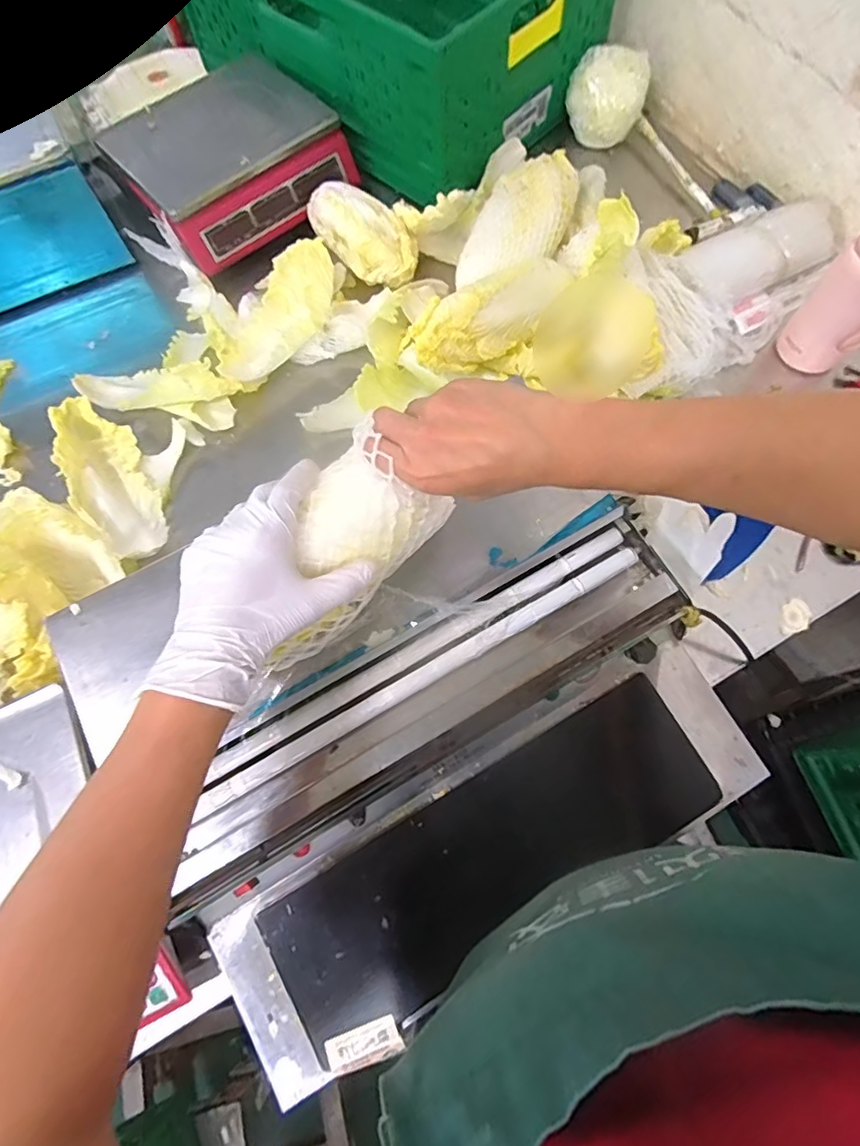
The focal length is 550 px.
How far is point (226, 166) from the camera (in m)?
0.795
